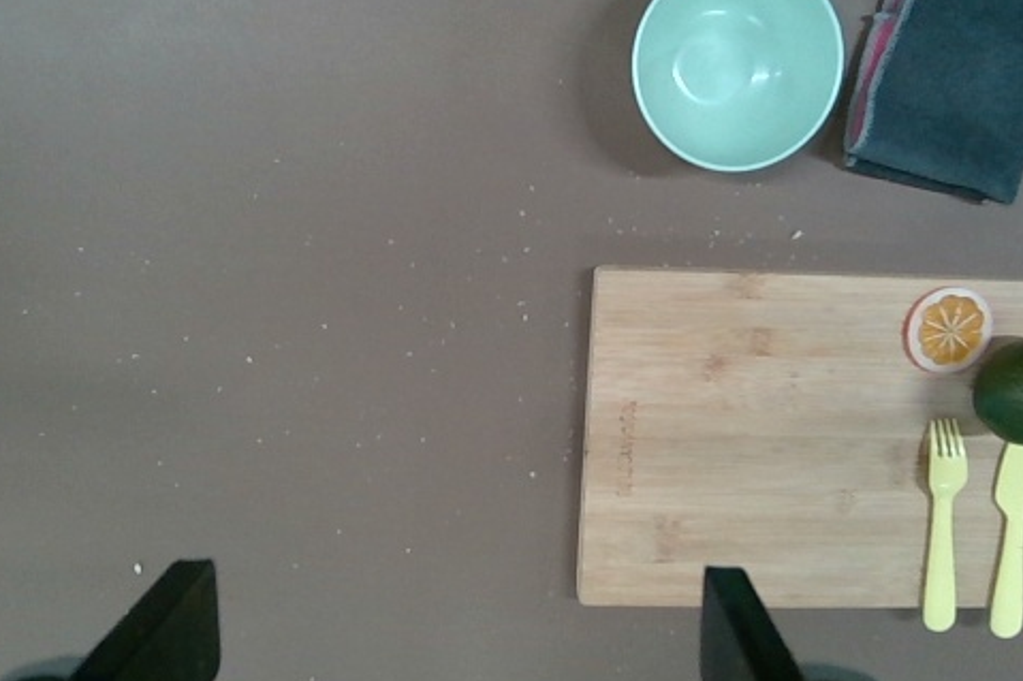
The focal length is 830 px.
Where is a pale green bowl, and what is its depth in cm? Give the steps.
Pixel: (737, 56)
Opposite edges: (633, 61), (842, 61)
Apparent size = 842 - 633 = 209 px
Real size ~ 11.6 cm
Depth = focal length * real size / apparent size = 830 * 11.6 / 209 = 46.1 cm
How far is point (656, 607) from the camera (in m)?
0.59
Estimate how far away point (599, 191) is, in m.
0.53
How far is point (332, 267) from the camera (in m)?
0.53
